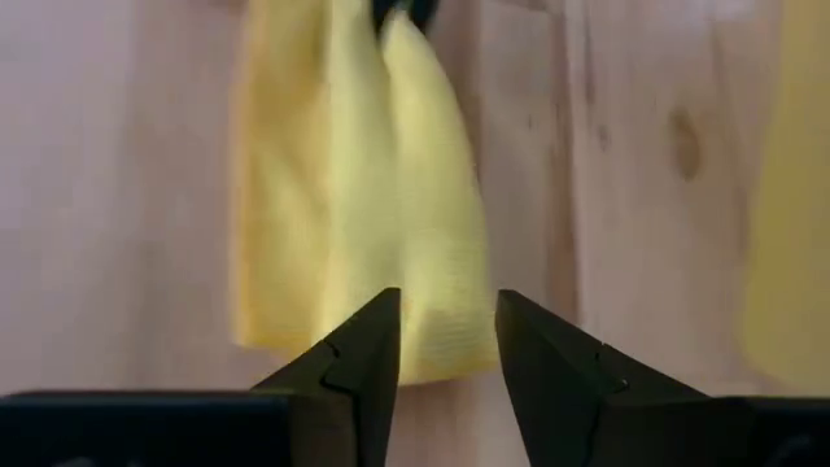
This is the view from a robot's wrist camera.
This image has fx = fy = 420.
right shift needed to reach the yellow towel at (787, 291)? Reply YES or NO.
YES

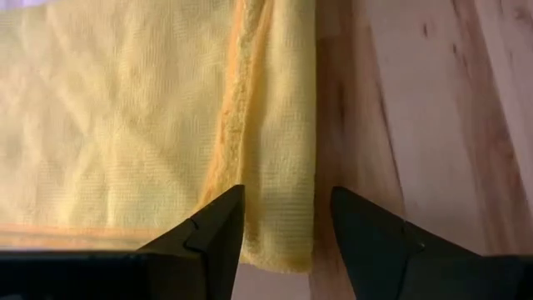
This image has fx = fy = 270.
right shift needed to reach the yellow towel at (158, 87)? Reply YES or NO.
NO

